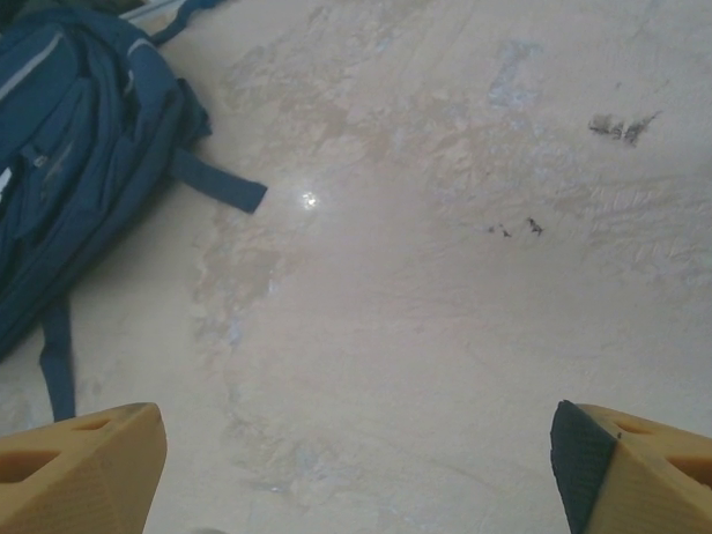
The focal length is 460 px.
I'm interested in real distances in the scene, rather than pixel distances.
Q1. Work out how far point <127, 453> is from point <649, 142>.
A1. A straight line from point <127, 453> to point <649, 142> would be 0.284 m long.

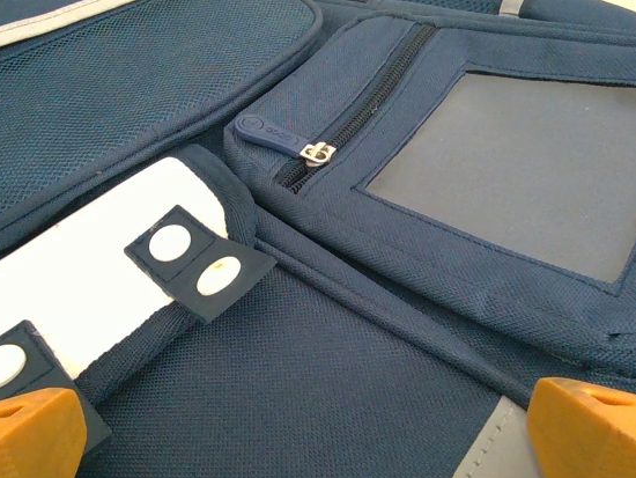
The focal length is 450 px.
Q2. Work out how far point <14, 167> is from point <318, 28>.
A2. A straight line from point <14, 167> to point <318, 28> would be 0.150 m long.

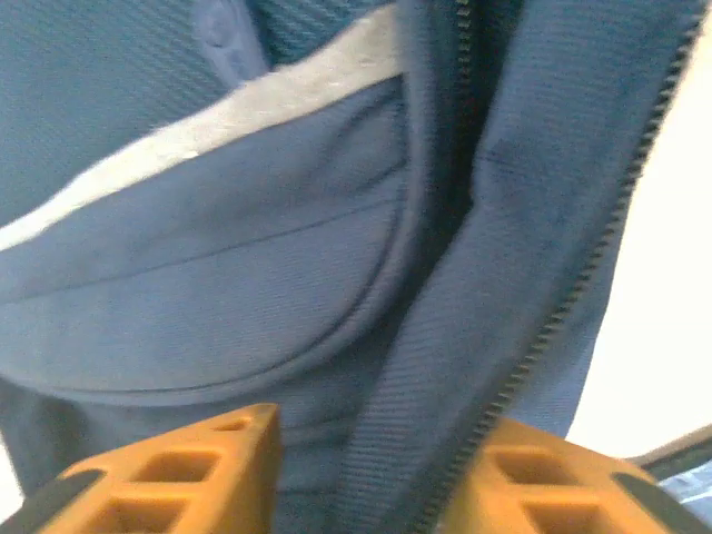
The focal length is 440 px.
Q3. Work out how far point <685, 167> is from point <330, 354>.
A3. A straight line from point <685, 167> to point <330, 354> would be 0.102 m long.

